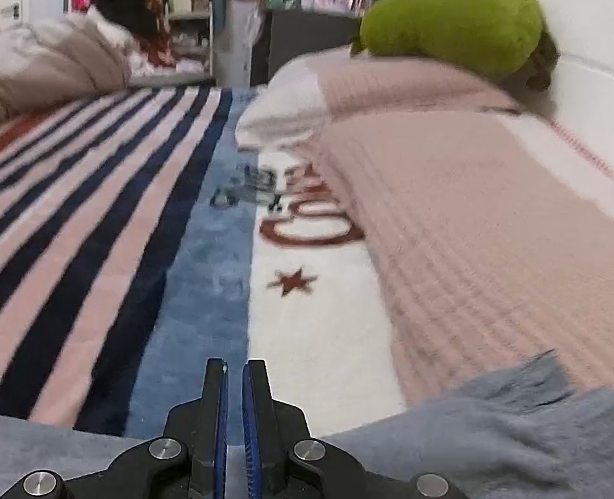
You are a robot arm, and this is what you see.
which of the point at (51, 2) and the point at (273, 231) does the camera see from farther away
The point at (51, 2)
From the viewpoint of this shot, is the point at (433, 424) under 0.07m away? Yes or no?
No
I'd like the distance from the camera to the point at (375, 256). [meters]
Approx. 0.34m
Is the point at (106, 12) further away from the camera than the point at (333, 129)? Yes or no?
Yes
